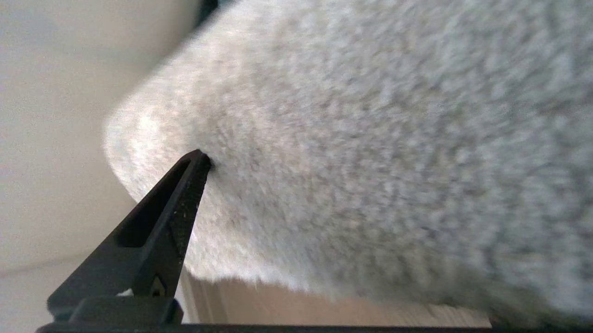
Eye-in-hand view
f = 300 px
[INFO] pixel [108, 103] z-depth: 27 centimeters
